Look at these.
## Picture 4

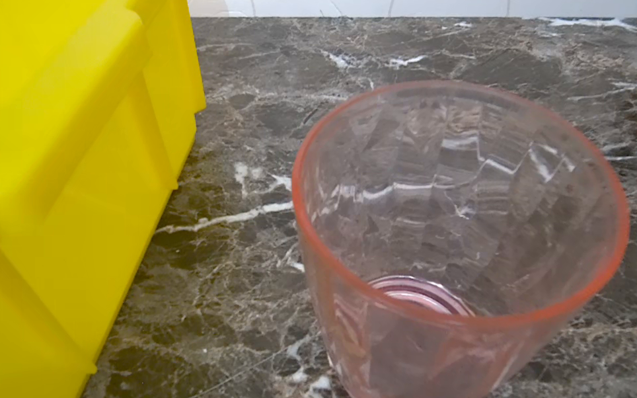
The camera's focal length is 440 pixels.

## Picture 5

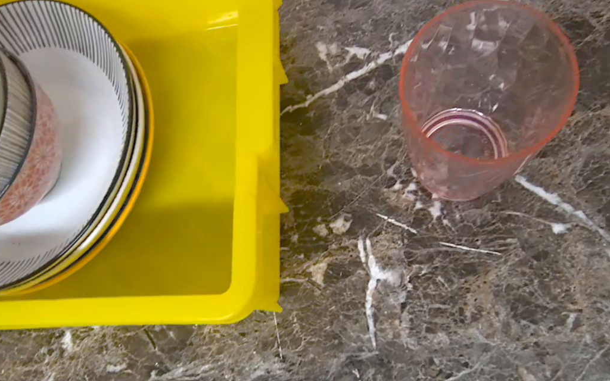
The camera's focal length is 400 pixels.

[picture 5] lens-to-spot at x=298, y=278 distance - 280 millimetres
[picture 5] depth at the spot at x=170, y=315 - 189 millimetres
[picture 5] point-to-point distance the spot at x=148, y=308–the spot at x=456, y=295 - 186 millimetres
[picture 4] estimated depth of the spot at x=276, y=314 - 193 millimetres
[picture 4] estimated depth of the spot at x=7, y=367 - 122 millimetres
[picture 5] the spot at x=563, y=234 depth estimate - 252 millimetres
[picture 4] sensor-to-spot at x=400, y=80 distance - 320 millimetres
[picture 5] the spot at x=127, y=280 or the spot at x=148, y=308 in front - the spot at x=148, y=308
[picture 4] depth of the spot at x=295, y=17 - 384 millimetres
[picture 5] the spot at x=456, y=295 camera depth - 254 millimetres
